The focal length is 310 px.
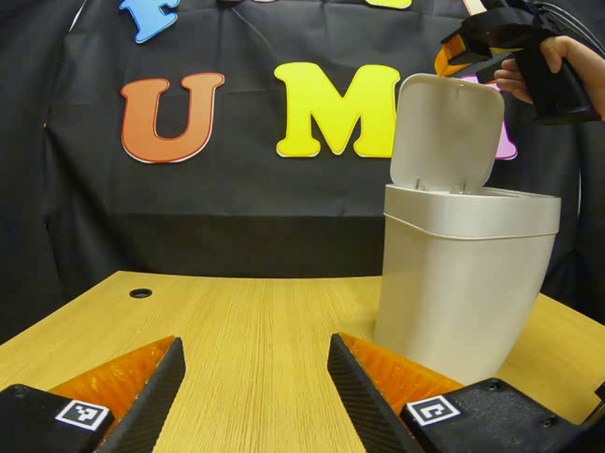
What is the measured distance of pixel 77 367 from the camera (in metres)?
0.267

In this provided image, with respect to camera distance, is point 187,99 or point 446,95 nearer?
point 446,95

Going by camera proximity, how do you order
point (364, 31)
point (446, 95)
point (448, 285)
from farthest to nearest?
point (364, 31) > point (446, 95) > point (448, 285)

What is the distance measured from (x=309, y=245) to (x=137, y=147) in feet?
1.693

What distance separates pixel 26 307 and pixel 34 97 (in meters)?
0.667

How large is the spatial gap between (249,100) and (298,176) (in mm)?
257

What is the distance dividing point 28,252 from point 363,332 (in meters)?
0.833

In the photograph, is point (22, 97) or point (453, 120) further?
point (22, 97)

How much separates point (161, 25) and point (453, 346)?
1.034 metres

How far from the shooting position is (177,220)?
683 mm

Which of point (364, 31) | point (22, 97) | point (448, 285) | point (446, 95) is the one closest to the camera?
point (448, 285)

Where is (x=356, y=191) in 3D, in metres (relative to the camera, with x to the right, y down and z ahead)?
(0.133, -0.096, 0.709)

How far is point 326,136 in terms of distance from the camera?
703mm

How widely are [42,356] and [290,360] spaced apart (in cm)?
36.3

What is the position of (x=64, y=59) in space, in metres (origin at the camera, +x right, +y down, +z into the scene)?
(-0.670, -0.567, 0.527)

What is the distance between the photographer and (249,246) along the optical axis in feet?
2.322

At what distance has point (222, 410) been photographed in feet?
0.858

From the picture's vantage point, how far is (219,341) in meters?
0.408

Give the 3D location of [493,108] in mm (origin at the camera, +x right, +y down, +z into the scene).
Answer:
(294, -193, 347)

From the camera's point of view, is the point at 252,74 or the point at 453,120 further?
the point at 252,74

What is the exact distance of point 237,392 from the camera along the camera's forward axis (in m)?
0.297

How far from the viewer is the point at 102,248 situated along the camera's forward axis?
0.681 m

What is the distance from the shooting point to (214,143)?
0.681 metres
